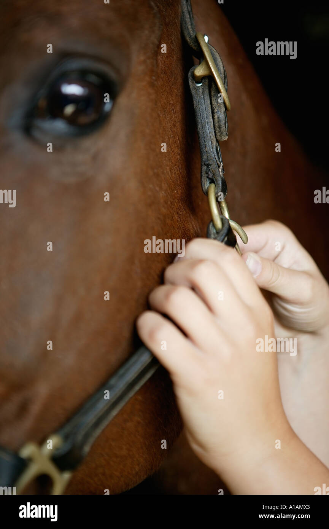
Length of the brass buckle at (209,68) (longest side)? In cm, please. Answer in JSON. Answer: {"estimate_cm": 4.9}
